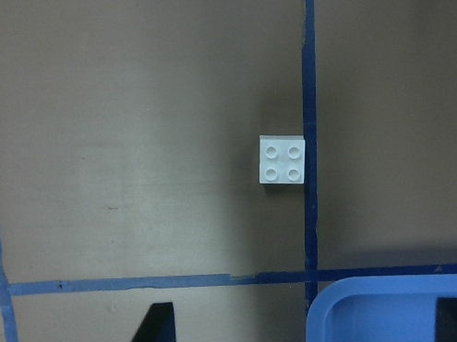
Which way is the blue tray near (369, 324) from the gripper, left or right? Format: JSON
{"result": "right"}
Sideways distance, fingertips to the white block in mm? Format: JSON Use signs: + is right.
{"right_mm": -5}
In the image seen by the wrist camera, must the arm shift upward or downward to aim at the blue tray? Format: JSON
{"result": "down"}
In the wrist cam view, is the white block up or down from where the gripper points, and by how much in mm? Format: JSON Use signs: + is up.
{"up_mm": 44}
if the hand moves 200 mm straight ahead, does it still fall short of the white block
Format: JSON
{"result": false}
